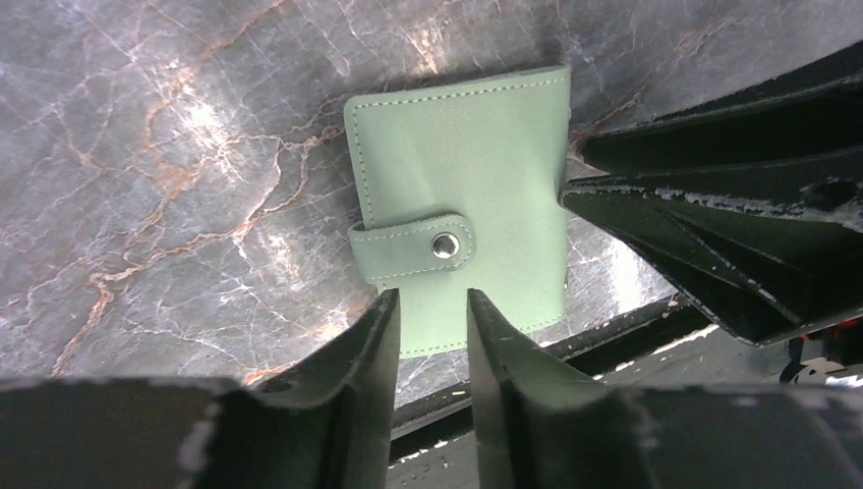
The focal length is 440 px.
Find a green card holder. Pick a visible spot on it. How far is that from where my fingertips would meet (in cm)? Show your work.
Where the fingertips would meet: pixel (432, 300), depth ≈ 14.9 cm
Green card holder: pixel (459, 145), depth ≈ 14.9 cm
Ahead = object depth - fingertip depth = 14.9 - 14.9 = 0.0 cm
Right of the fingertips ≈ 0.9 cm
Down from the fingertips ≈ -5.2 cm
Total distance = √(ahead² + right² + down²) = √(0.0² + 0.9² + (-5.2)²) = 5.3 cm
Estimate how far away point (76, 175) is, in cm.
13.4
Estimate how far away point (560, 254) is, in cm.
17.7
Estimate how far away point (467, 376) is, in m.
0.215
